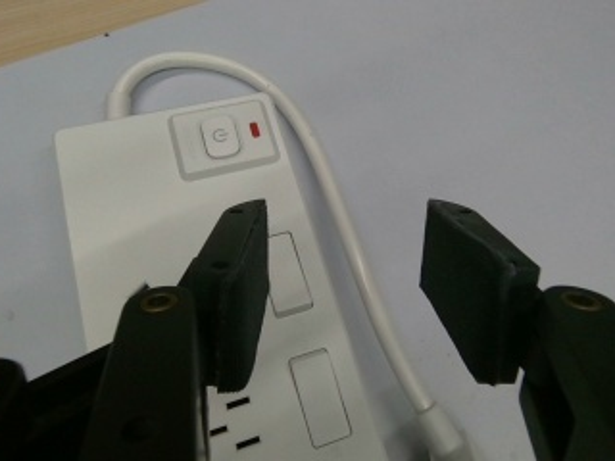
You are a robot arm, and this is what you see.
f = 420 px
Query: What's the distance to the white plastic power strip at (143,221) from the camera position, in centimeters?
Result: 15.2 cm.
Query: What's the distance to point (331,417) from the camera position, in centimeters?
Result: 13.7 cm.
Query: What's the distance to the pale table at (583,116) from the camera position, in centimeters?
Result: 22.0 cm.
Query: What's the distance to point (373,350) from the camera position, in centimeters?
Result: 16.7 cm.
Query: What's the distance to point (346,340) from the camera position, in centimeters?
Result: 14.6 cm.
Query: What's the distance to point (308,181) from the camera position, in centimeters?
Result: 18.7 cm.
